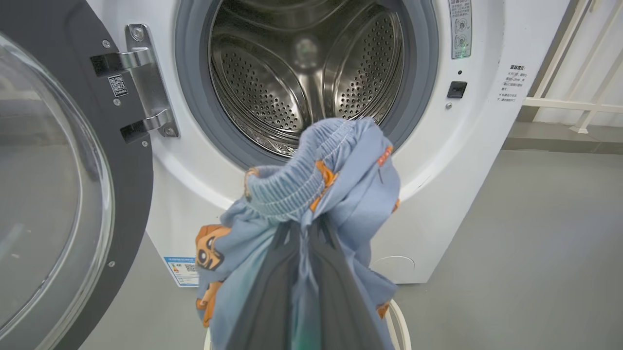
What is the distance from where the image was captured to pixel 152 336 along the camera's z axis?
427mm

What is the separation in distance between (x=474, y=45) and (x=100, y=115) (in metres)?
0.403

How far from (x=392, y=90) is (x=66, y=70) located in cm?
35.6

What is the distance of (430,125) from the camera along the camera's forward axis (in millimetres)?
327

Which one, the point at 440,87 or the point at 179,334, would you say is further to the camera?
the point at 179,334

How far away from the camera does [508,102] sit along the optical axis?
0.294m

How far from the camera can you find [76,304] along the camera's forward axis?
0.506 feet

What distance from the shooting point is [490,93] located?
28.7cm

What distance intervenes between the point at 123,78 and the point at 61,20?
0.065m

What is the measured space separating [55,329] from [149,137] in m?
0.193

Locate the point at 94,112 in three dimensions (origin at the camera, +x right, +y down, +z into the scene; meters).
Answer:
(-0.195, -0.051, 0.208)

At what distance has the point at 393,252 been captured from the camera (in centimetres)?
45.0

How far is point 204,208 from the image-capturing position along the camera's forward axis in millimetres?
367

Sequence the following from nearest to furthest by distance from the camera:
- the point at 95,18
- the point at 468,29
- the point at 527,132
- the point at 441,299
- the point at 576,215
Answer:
the point at 95,18 → the point at 468,29 → the point at 441,299 → the point at 576,215 → the point at 527,132

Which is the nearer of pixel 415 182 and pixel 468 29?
pixel 468 29

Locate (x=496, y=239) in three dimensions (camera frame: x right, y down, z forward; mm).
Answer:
(519, 200, 650)

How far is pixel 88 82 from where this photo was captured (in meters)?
0.201

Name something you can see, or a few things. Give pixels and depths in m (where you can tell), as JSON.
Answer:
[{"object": "washing machine door", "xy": [131, 160], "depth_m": 0.252}, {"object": "clothes", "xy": [340, 170]}]
